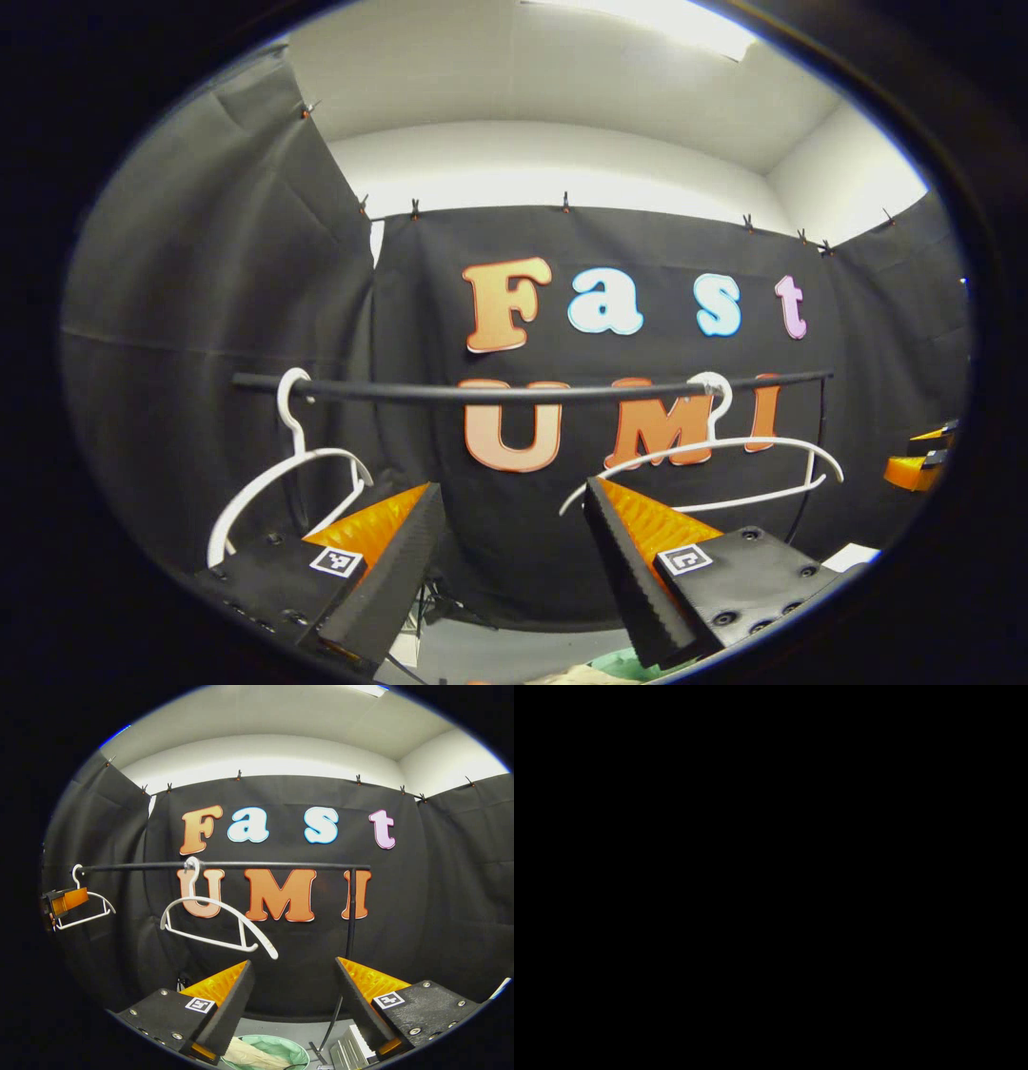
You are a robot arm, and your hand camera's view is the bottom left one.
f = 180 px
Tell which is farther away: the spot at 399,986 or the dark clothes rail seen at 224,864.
the dark clothes rail seen at 224,864

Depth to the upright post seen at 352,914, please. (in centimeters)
about 43.2cm

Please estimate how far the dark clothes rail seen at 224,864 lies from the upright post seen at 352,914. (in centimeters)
about 38.9cm

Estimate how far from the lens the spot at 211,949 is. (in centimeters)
about 99.7cm

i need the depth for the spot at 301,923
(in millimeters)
about 842mm

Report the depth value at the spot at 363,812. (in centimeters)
about 88.7cm

